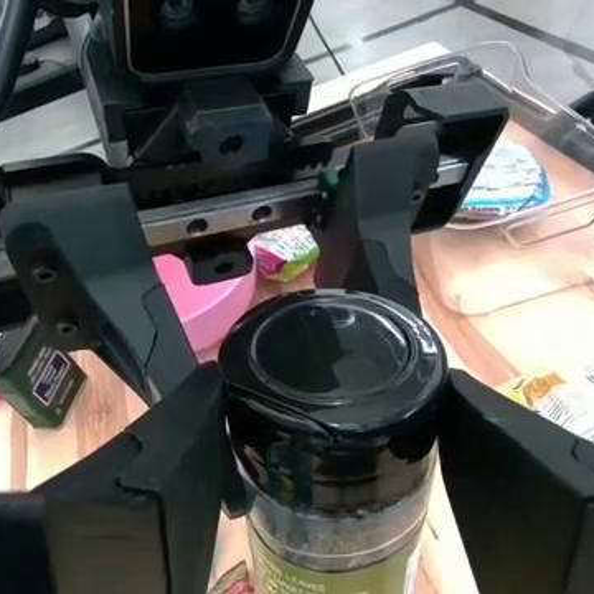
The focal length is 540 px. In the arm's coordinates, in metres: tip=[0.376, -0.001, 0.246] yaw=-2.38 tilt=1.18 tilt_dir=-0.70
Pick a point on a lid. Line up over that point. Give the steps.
Lid: at (334, 367)
Spot straight below the gripper: (336, 391)
Error right in the picture ~ 0.001 m
Error up in the picture ~ -0.003 m
Picture right, in the arm's axes = (cos(yaw), sin(yaw)) = (cos(-2.38), sin(-2.38)) = (-0.724, -0.690)
Picture up, in the arm's axes = (-sin(yaw), cos(yaw)) = (0.690, -0.724)
Move = error right * picture right + error up * picture up = 0.001 * (-0.724, -0.690) + (-0.003) * (0.690, -0.724) = (-0.003, 0.001) m
New position = tip + move = (0.376, -0.001) + (-0.003, 0.001) = (0.373, 0.000) m
Distance to move = sqrt((-0.003)**2 + 0.001**2) = 0.003 m
Lined up already (within 0.02 m)? 0.003 < 0.02, so yes
